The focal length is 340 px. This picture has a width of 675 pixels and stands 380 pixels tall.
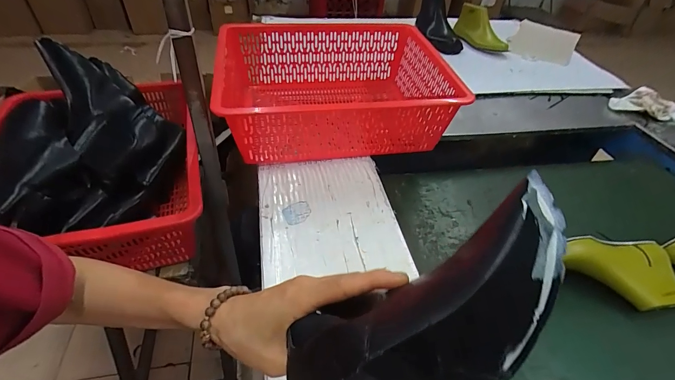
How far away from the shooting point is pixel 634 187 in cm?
76.9

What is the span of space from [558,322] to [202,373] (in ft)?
3.40

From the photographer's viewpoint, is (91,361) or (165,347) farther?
(165,347)

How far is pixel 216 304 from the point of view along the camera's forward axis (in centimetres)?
29.2

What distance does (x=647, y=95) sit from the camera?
3.101ft

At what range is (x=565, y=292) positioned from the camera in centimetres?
52.2

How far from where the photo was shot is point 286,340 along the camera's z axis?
27.3 centimetres

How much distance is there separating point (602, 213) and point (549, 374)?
1.532 ft

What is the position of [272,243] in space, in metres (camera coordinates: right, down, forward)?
(-0.105, 0.087, 0.543)

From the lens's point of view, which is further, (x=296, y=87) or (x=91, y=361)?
(x=91, y=361)

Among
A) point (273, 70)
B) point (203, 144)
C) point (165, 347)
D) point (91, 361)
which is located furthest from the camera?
point (165, 347)

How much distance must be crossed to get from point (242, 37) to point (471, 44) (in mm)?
768

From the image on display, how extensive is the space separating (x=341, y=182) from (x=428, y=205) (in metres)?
0.18

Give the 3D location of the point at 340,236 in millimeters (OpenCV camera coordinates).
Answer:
(5, 78, 556)

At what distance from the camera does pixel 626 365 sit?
0.47m

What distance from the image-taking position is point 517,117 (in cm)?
88.2

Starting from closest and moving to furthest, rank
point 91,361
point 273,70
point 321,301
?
point 321,301 < point 273,70 < point 91,361

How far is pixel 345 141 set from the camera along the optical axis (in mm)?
689

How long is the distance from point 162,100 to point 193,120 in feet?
0.91

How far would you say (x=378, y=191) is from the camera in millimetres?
630

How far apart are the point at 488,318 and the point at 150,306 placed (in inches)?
11.62

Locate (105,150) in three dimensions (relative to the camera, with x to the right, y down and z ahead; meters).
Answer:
(-0.419, -0.071, 0.607)

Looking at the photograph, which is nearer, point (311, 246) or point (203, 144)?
point (311, 246)
